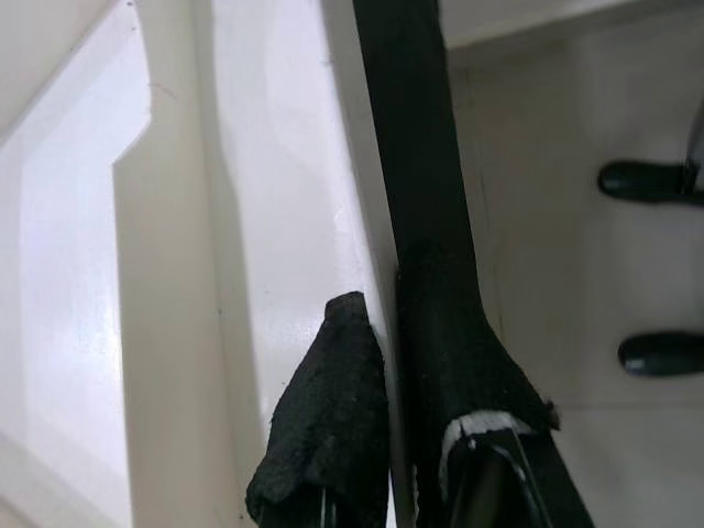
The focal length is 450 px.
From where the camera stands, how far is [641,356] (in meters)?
0.673

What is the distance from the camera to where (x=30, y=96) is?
23.0cm

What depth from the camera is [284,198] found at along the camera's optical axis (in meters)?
0.137

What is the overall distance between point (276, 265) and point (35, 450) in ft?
0.588

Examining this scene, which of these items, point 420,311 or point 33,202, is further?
point 33,202

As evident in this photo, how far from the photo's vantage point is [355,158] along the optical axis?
83 mm

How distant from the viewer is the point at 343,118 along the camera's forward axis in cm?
8.3

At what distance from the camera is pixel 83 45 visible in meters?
0.204

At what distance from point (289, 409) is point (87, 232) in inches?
6.27

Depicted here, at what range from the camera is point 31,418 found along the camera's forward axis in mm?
220

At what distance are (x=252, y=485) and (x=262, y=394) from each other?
0.088 metres

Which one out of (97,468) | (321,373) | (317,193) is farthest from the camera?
(97,468)

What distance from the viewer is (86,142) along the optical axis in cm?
19.3

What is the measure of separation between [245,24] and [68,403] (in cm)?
17.6

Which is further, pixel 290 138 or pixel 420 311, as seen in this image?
pixel 290 138

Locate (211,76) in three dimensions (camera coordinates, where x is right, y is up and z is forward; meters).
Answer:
(-0.051, 0.067, 0.162)

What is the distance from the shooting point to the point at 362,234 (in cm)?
7.9

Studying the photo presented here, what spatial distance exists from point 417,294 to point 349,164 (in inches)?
1.03

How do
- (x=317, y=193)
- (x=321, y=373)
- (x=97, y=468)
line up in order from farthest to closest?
(x=97, y=468) → (x=317, y=193) → (x=321, y=373)

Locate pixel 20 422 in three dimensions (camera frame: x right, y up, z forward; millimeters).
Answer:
(-169, -82, 227)

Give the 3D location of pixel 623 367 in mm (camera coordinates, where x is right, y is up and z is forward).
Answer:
(413, -164, 688)

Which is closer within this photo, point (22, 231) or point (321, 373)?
point (321, 373)
